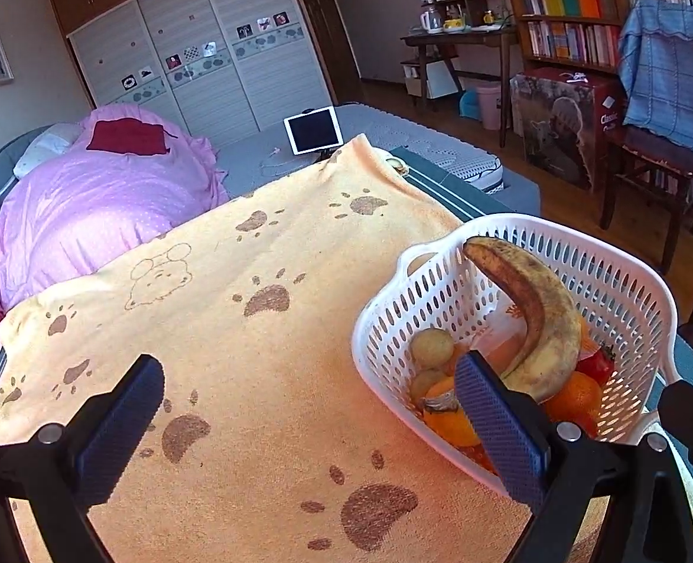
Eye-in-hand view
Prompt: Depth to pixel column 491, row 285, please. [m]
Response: Somewhere near 0.266 m.

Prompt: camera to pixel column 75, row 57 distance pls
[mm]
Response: Its depth is about 2364 mm.

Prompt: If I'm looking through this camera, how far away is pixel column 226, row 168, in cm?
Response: Around 187.6 cm.

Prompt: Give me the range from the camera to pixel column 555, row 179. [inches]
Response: Pixel column 555, row 179 sits about 65.1 in away.

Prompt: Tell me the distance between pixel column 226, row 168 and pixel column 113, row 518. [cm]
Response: Estimated: 193.6 cm.

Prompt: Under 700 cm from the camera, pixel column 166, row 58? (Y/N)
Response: Y

